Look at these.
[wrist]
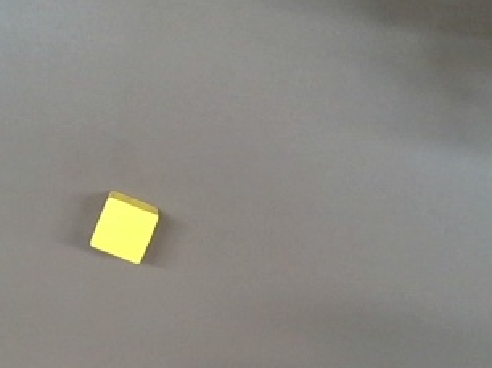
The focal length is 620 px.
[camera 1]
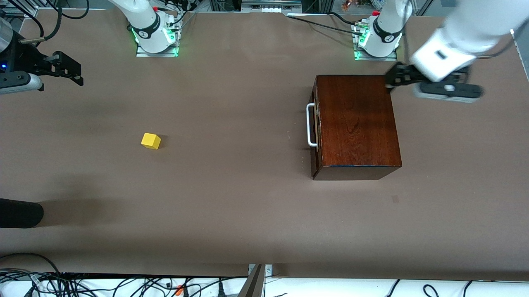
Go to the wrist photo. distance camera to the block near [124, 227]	0.569m
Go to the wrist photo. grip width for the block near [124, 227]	0.053m
